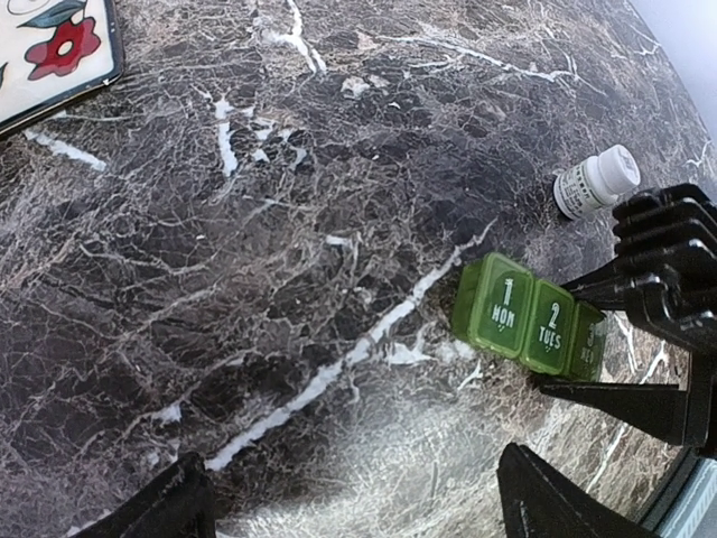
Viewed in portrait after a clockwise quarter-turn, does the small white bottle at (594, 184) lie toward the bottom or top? bottom
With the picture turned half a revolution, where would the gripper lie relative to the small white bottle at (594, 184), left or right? right
